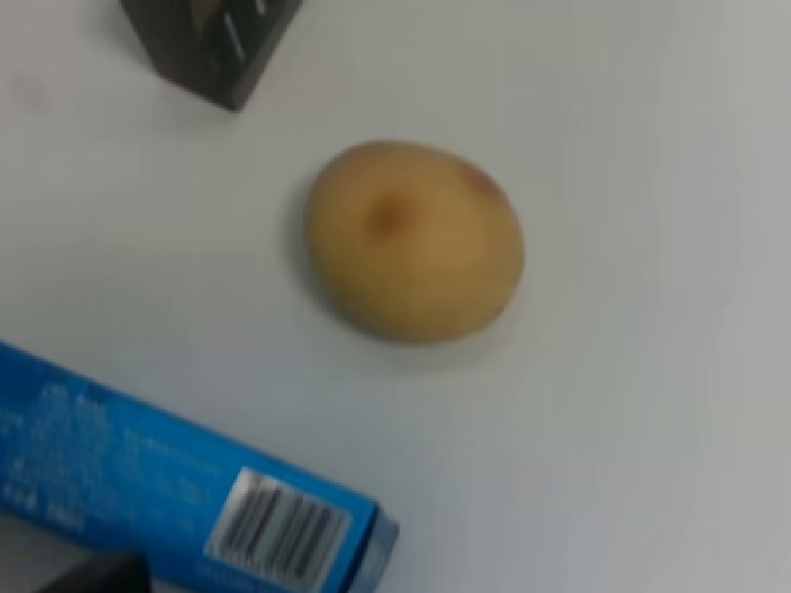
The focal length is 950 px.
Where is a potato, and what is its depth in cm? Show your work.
Position in the image: (413, 231)
Opposite edges: (307, 241), (521, 241)
Apparent size = 521 - 307 = 214 px
True size ≈ 7.1 cm
Distance from the camera = focal length × true size / apparent size = 950 × 7.1 / 214 = 31.5 cm
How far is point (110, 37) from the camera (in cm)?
36.8
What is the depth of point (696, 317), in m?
0.354
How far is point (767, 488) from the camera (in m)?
0.341
